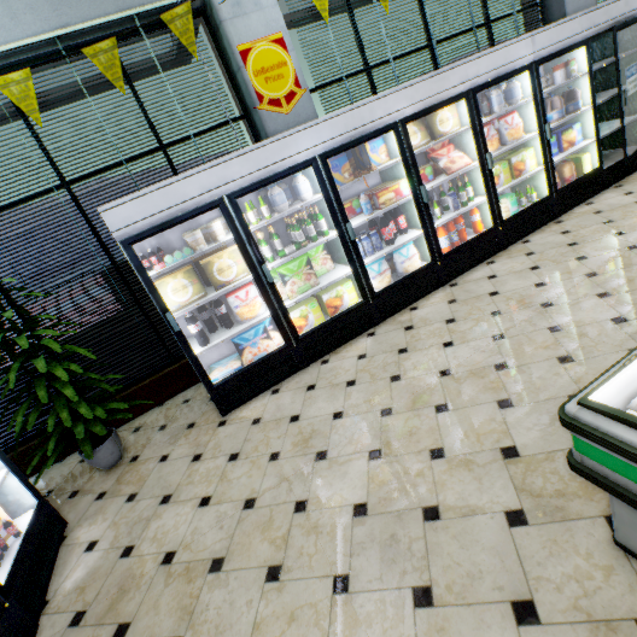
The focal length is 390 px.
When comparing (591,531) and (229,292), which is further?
(229,292)

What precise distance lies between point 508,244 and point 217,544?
4739 mm

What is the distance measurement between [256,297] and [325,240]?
0.95 m

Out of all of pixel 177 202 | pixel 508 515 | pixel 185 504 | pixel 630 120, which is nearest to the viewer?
pixel 508 515

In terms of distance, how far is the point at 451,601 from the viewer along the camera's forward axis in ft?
6.01

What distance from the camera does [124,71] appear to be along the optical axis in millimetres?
4070

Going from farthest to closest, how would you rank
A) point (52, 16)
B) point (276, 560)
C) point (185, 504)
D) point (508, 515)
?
point (52, 16) → point (185, 504) → point (276, 560) → point (508, 515)

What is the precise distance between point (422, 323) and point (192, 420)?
2.73m

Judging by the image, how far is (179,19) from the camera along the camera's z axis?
386 centimetres

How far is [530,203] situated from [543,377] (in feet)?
11.6

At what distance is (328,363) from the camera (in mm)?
4216

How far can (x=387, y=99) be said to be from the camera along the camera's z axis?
396 centimetres

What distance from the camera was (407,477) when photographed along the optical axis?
2531mm

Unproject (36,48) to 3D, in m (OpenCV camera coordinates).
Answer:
(-2.74, -2.63, 3.69)

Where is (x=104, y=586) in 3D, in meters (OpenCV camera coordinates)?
(-1.48, 1.84, 2.70)

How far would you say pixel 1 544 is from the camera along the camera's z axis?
2942mm

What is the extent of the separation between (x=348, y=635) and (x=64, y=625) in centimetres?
197

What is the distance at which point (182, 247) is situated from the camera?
12.4 ft

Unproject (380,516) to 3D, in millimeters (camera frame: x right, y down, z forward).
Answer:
(371, 1191, 2353)

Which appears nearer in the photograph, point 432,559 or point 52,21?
point 432,559

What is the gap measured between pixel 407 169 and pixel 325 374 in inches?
95.6

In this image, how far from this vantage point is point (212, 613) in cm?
223

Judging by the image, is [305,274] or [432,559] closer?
[432,559]
